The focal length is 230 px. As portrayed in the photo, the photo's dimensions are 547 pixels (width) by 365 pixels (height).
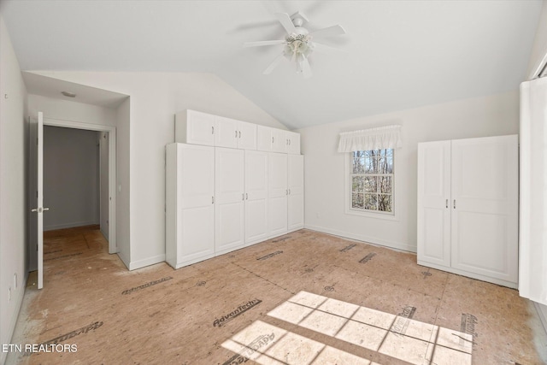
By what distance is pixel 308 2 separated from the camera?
91.7 inches

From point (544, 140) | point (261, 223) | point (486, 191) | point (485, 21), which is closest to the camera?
point (544, 140)

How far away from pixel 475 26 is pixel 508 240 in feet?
7.98

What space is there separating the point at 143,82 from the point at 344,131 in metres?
3.67

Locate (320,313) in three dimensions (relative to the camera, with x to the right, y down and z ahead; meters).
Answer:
(0.46, 1.29, 2.30)

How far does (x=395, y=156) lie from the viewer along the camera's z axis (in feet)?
13.7

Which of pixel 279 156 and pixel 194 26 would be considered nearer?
pixel 194 26

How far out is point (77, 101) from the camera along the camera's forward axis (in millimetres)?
3484

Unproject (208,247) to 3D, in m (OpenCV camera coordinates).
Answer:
(-1.02, 1.02, 3.68)

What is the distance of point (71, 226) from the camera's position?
583 centimetres

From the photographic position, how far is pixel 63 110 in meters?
3.41

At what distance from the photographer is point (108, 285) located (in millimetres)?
2826

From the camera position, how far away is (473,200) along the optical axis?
9.83ft

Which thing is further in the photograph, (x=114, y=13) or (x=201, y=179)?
(x=201, y=179)

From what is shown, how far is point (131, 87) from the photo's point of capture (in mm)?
3273

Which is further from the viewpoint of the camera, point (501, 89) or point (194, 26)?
point (501, 89)

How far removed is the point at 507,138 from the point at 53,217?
8678mm

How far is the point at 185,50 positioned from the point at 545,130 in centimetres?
375

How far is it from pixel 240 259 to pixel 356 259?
184 cm

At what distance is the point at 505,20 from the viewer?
2.27 m

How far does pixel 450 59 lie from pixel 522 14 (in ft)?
2.28

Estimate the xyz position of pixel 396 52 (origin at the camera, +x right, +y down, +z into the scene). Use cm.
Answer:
(153, -162, 290)

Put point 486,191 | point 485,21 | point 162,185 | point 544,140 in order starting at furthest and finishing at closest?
point 162,185, point 486,191, point 485,21, point 544,140
